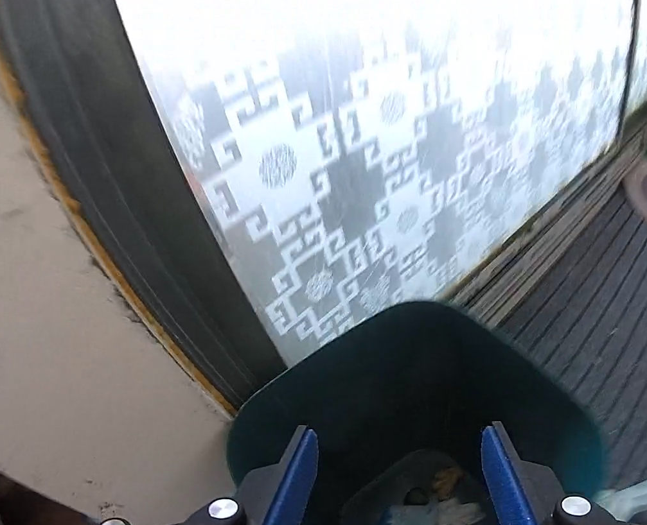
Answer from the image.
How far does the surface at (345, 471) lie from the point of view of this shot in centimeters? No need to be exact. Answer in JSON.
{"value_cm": 40}

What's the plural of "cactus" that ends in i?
Cacti

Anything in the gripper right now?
No, the two blue-lined fingers are apart with nothing held between them.

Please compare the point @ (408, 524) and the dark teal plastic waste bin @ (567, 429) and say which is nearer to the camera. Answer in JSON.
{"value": "dark teal plastic waste bin"}

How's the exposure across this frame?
The top of the patterned glass is washed out by bright light, while the lower part of the frame is much darker.

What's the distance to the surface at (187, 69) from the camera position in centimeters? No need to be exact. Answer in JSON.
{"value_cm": 20}

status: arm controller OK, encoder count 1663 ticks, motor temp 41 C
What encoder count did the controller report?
1663 ticks

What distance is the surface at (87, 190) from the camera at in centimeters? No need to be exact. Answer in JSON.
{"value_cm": 17}

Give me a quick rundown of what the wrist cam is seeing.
The camera looks down into a dark green plastic bin with some mixed contents at the bottom. Behind it is a dark-framed glass panel with a white geometric pattern, with a pale wall on the left and dark ridged flooring on the right.

